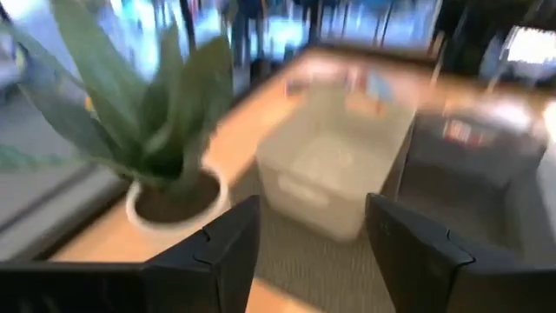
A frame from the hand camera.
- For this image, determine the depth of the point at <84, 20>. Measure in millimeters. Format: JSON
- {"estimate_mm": 204}
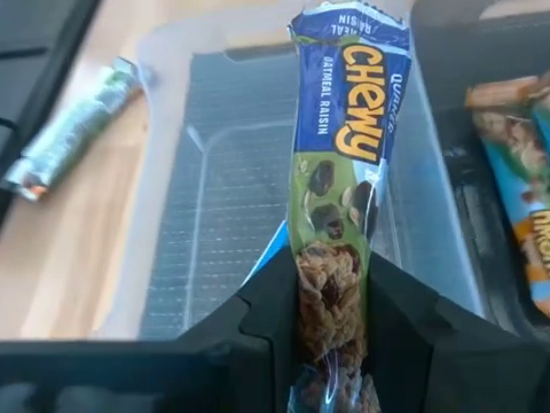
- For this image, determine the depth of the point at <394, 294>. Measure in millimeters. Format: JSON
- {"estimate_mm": 75}
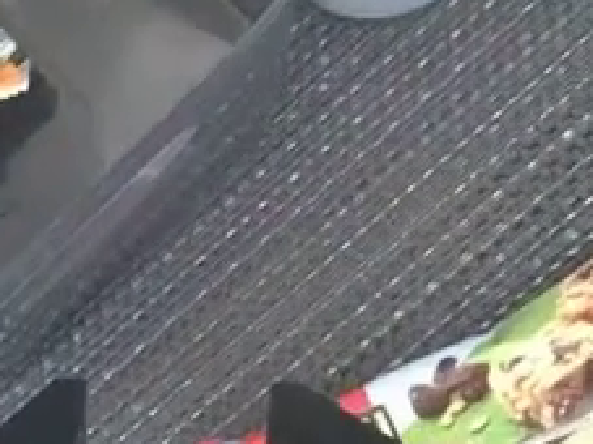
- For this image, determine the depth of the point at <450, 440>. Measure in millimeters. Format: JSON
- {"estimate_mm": 187}
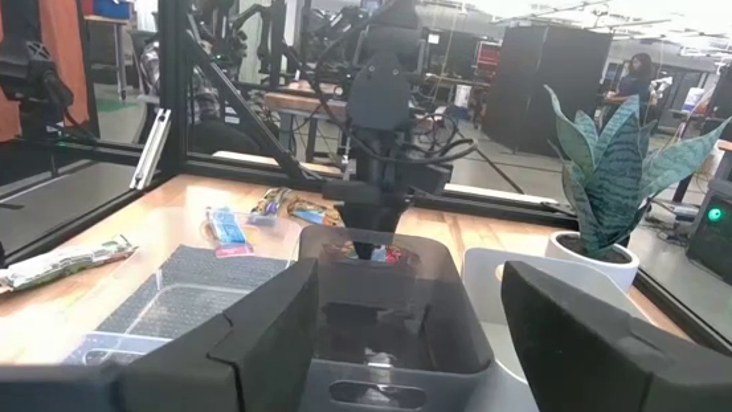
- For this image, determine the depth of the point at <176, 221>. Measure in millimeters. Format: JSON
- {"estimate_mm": 562}
